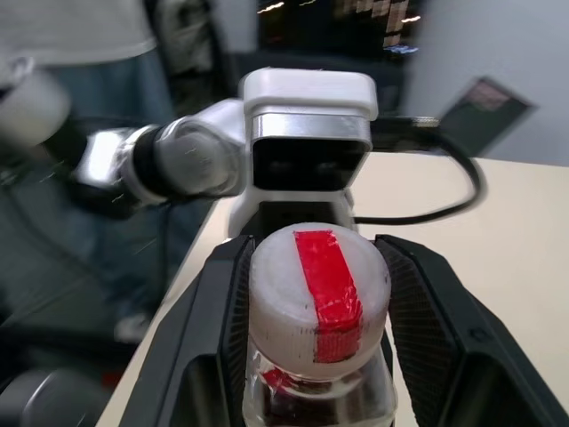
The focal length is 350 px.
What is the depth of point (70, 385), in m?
0.38
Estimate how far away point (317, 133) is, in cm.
11.8
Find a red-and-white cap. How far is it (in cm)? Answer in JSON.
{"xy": [317, 302], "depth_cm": 7.9}
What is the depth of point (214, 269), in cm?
7.7
